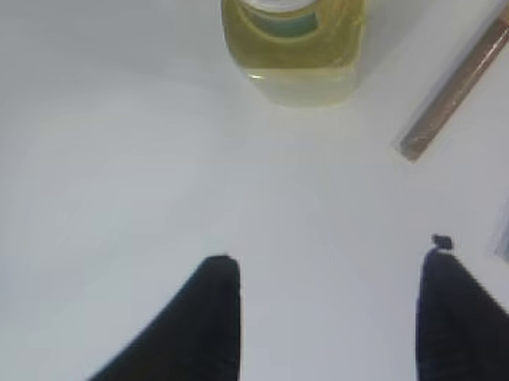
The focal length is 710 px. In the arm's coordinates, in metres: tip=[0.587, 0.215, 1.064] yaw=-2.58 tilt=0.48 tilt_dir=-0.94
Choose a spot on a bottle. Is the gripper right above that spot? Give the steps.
Bottle: pixel (294, 5)
Where the gripper would land: (339, 228)
Gap right in the image: about -0.015 m
Gap up in the image: about 0.081 m
Image right, in the arm's axes = (cos(yaw), sin(yaw)) = (cos(-2.58), sin(-2.58)) = (-0.846, -0.533)
Image up, in the arm's axes = (-sin(yaw), cos(yaw)) = (0.533, -0.846)
Move = gap right * image right + gap up * image up = -0.015 * (-0.846, -0.533) + 0.081 * (0.533, -0.846) = (0.056, -0.061) m
Target = tip + move = (0.587, 0.215) + (0.056, -0.061) = (0.643, 0.154) m
Distance to move = sqrt(0.056^2 + (-0.061)^2) = 0.083 m
Lined up (within 0.02 m)? 0.083 >= 0.02, so no
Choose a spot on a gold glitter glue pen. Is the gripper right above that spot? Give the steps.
Gold glitter glue pen: pixel (498, 33)
Where the gripper would land: (339, 228)
Gap right in the image: about 0.092 m
Gap up in the image: about 0.115 m
Image right, in the arm's axes = (cos(yaw), sin(yaw)) = (cos(-2.58), sin(-2.58)) = (-0.846, -0.533)
Image up, in the arm's axes = (-sin(yaw), cos(yaw)) = (0.533, -0.846)
Move = gap right * image right + gap up * image up = 0.092 * (-0.846, -0.533) + 0.115 * (0.533, -0.846) = (-0.017, -0.146) m
Target = tip + move = (0.587, 0.215) + (-0.017, -0.146) = (0.570, 0.069) m
Distance to move = sqrt((-0.017)^2 + (-0.146)^2) = 0.147 m
Lined up (within 0.02 m)? 0.147 >= 0.02, so no
